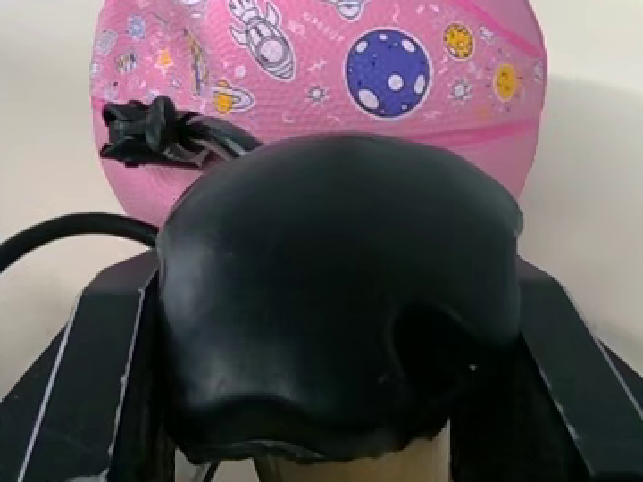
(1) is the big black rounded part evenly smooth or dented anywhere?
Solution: It's dented near its lower right side.
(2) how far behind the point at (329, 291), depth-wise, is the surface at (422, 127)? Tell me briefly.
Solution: 15.1 centimetres more distance.
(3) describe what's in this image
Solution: A pink rounded item printed with planets and a rocket sits behind a large shiny black dome-shaped part, with black gripper parts on both sides and a black cable at left.
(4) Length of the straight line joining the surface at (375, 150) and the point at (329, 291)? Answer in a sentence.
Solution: I get 2.0 centimetres.
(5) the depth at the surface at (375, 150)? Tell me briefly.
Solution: Maybe 7.7 centimetres.
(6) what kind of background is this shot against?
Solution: A plain off-white surface
